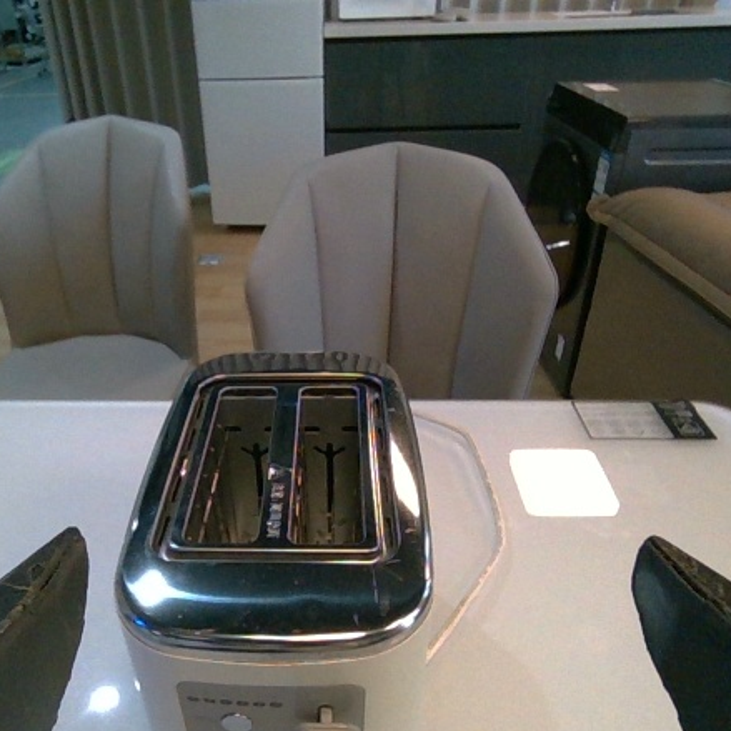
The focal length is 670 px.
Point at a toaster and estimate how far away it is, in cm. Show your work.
Pixel: (277, 583)
Edge pixels: (117, 576), (432, 576)
Size in the image = 432 - 117 = 315 px
Physical size ≈ 14.3 cm
Distance = focal length · physical size / size in the image = 670 · 14.3 / 315 = 30.4 cm
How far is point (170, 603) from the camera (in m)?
0.286
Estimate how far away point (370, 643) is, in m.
0.275
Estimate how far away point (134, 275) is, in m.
1.432
